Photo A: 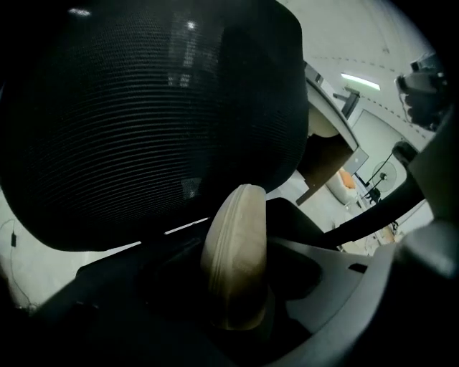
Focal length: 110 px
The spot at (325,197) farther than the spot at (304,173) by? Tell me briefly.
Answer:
Close to 0.384 metres.
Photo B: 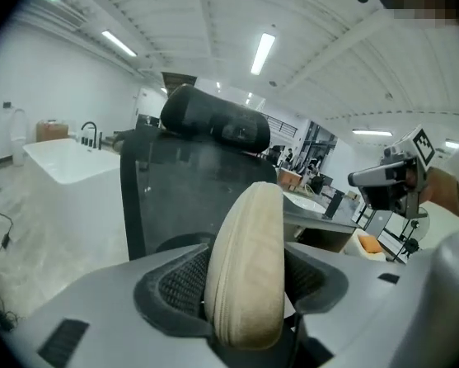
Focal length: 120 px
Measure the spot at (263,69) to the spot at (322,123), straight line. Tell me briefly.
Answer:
2.819 metres
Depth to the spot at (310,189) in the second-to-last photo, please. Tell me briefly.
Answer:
Somewhere near 0.877 metres.
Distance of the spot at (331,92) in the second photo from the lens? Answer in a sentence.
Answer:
The depth is 1.897 metres.
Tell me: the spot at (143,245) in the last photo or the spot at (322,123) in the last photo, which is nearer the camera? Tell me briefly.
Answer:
The spot at (143,245) in the last photo, it seems.
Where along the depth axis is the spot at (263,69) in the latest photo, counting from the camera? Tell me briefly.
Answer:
2.198 metres or so.
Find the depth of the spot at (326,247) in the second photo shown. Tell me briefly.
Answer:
0.835 metres.
